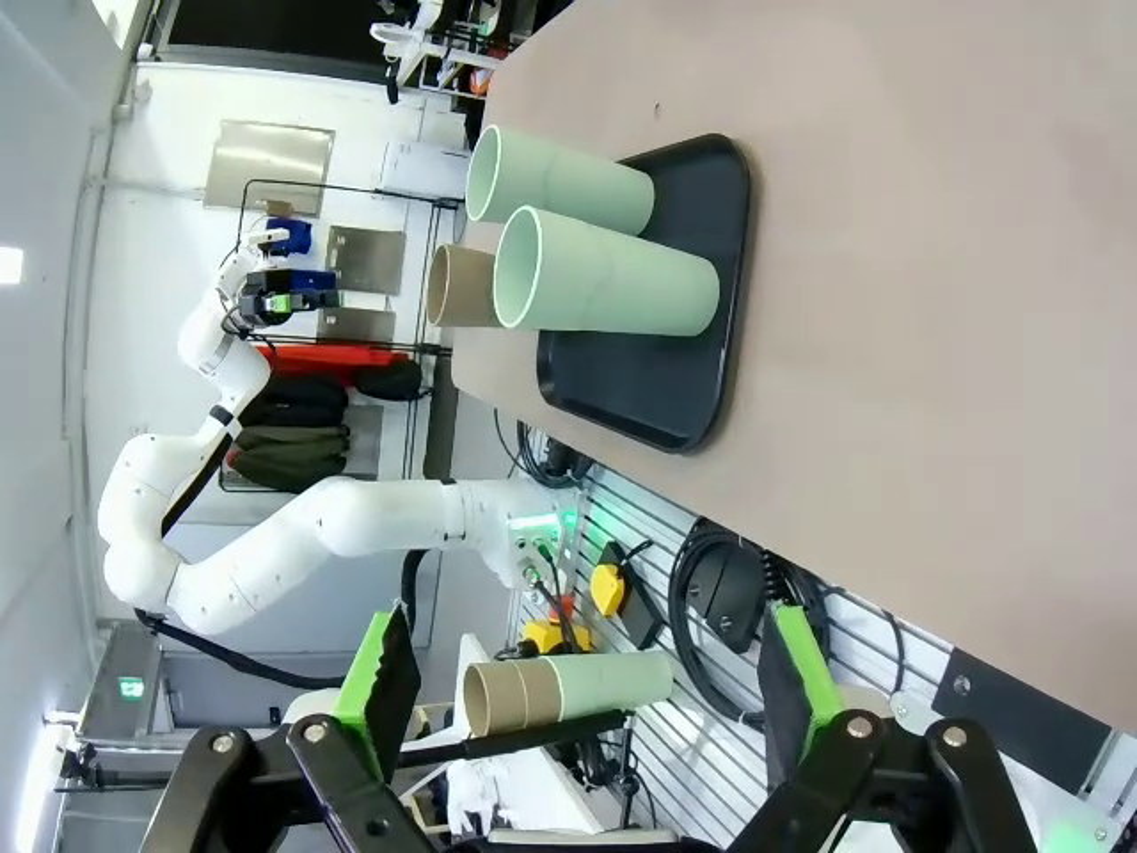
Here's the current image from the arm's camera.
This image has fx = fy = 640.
Q: distance between the mint cups at column 606, row 274 and the tray at column 713, row 194, in centimetres?
Answer: 13.8
Any idea how wide the mint cups is, in centimetres?
Answer: 7.6
What is the longest measurement of the mint cups, in centimetres?
Answer: 17.5
Where along the depth axis is the tray, counting from the camera, in centimetres?
Answer: 49.0
